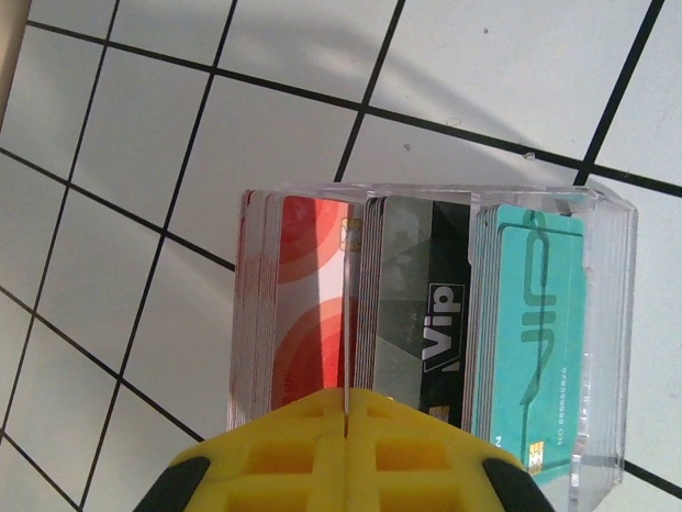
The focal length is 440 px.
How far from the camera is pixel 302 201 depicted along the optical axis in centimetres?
13.6

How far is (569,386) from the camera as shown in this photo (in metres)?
0.151

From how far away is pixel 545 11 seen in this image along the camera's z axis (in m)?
0.176

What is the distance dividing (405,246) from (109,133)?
238 mm

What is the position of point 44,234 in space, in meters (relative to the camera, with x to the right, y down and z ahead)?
(-0.216, -0.016, 0.311)

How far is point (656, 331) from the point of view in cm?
15.7

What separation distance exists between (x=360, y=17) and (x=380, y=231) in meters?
0.127

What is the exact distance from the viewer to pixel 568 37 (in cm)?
17.2

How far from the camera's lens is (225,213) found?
24.1 centimetres

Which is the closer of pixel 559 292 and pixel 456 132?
pixel 559 292

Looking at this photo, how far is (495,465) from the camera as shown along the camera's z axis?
0.062 metres

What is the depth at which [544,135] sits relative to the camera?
0.175 metres

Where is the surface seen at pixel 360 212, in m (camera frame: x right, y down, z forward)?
(0.007, -0.014, 0.144)

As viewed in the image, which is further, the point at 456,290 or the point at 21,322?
the point at 21,322

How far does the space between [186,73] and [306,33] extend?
8.3 centimetres

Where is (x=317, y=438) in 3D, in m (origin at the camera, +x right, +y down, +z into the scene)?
(-0.004, 0.030, 0.070)

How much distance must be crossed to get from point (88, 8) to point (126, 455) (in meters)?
0.302

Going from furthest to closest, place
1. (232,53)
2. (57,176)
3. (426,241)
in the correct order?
(57,176) → (232,53) → (426,241)

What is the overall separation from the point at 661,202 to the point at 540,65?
70mm

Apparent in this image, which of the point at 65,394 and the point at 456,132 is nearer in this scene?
the point at 456,132

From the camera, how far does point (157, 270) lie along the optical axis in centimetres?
26.2

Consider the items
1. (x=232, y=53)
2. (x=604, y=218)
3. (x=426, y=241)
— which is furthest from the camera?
(x=232, y=53)
